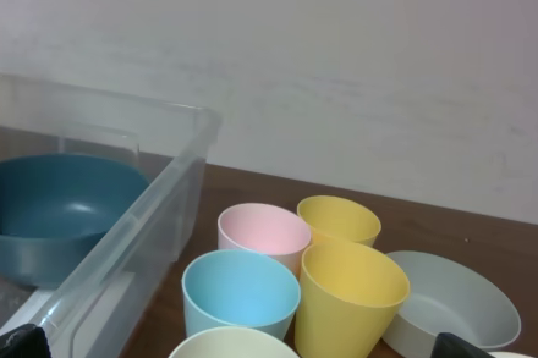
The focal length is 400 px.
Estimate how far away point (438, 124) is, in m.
0.538
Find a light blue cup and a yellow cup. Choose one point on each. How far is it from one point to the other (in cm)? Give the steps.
Light blue cup: at (241, 286), depth ≈ 29.6 cm
Yellow cup: at (352, 279), depth ≈ 32.2 cm
Offset in the image plane ≈ 9.1 cm
Depth offset = 32.2 - 29.6 = 2.6 cm
Distance = √(offset in the image plane² + depth offset²) = √(9.1² + 2.6²) = 9.5 cm
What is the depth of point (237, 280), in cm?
29.4
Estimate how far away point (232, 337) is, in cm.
22.4
